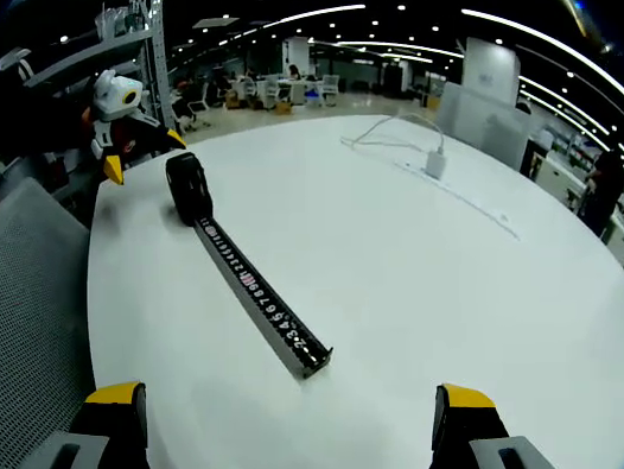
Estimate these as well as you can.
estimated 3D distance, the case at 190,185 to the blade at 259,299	17.7 cm
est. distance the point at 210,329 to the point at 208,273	6.9 cm
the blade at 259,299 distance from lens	20.4 cm
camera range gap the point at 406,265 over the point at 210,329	7.9 cm
